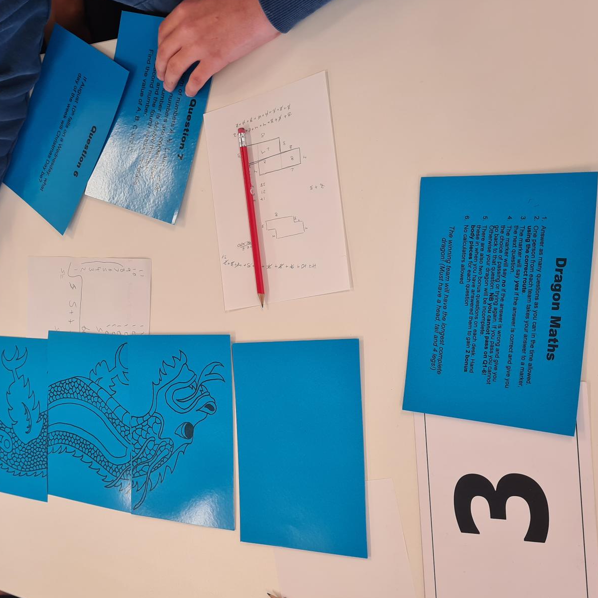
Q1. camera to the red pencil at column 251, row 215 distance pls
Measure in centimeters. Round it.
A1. 67 cm

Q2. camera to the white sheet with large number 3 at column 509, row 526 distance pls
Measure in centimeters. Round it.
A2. 60 cm

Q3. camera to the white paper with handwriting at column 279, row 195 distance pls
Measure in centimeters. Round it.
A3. 67 cm

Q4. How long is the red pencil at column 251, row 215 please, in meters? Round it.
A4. 0.18 m

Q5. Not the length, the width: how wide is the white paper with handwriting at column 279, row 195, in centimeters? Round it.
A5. 12 cm

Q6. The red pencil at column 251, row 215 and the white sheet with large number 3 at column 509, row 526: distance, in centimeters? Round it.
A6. 37 cm

